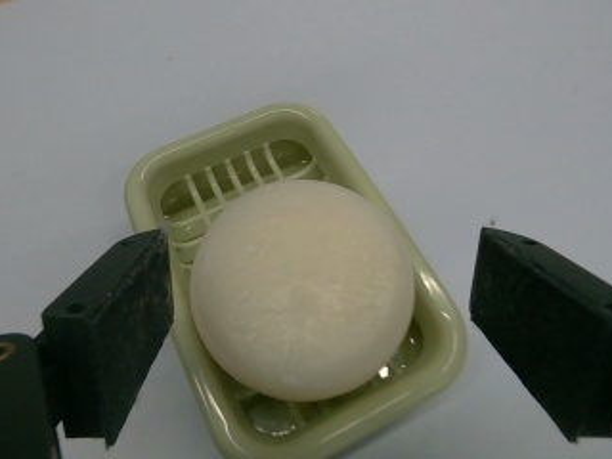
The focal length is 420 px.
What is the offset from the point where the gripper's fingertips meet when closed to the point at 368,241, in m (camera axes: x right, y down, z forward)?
(0.015, -0.004, 0.006)

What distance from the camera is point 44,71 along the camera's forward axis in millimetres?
218

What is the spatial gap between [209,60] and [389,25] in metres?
0.103

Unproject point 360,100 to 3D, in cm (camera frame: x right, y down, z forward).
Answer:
(2.7, -6.6, 21.3)

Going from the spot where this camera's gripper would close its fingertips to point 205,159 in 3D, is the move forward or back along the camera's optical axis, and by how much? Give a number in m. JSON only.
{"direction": "forward", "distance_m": 0.050}

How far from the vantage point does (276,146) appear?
17.6 centimetres

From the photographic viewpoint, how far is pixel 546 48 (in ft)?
0.756

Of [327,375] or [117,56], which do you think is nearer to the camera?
[327,375]

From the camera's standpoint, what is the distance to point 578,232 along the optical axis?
0.183 m

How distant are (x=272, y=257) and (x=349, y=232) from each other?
2.3 centimetres

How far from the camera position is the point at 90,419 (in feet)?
0.213

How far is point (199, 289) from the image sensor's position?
0.117 meters

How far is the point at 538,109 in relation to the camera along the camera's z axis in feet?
0.696

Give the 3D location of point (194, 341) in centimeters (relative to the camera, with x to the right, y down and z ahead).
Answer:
(-3.5, 3.5, 12.7)

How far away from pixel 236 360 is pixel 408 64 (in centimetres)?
18.3

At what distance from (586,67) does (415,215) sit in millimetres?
132

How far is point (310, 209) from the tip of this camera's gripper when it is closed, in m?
0.017

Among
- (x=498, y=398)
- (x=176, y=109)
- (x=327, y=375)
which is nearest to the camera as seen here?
(x=327, y=375)

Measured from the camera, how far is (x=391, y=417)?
122 millimetres

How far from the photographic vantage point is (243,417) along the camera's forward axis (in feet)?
0.405

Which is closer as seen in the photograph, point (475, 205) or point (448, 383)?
point (448, 383)

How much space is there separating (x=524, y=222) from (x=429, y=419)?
93mm

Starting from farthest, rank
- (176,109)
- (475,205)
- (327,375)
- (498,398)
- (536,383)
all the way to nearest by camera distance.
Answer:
(176,109) > (475,205) > (498,398) > (327,375) > (536,383)

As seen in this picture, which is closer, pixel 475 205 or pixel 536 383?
pixel 536 383

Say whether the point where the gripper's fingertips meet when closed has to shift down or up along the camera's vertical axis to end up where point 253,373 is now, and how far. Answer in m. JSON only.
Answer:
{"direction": "down", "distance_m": 0.031}

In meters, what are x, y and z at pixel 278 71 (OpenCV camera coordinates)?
(-0.015, -0.084, 0.220)
